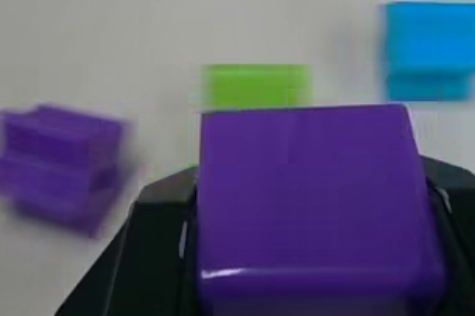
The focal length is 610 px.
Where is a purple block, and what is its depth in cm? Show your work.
Pixel: (315, 234)
Endpoints: (198, 239), (438, 239)
Size in pixels = 438 - 198 = 240 px
True size ≈ 2.8 cm
Depth = focal length × true size / size in pixels = 610 × 2.8 / 240 = 7.1 cm
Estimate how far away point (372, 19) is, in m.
0.243
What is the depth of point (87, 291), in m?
0.064
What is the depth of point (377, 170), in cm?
7.6
